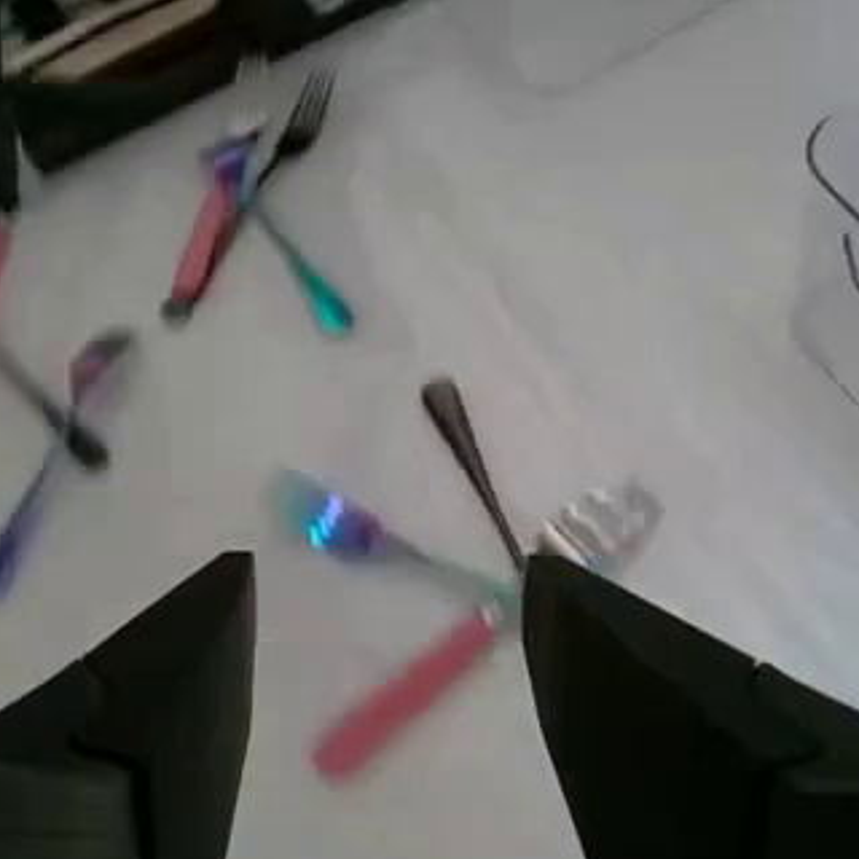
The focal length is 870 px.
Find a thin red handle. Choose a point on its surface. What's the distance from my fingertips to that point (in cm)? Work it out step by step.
Where the fingertips would meet: pixel (395, 591), depth ≈ 10.9 cm
Thin red handle: pixel (350, 744), depth ≈ 37.9 cm
Forward = object depth - fingertip depth = 37.9 - 10.9 = 27.0 cm
Right of the fingertips ≈ 0.6 cm
Down from the fingertips ≈ 11.3 cm
Distance = √(forward² + right² + down²) = √(27.0² + 0.6² + 11.3²) = 29.3 cm
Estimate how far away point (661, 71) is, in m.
0.536
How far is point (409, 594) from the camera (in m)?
0.411
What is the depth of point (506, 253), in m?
0.497
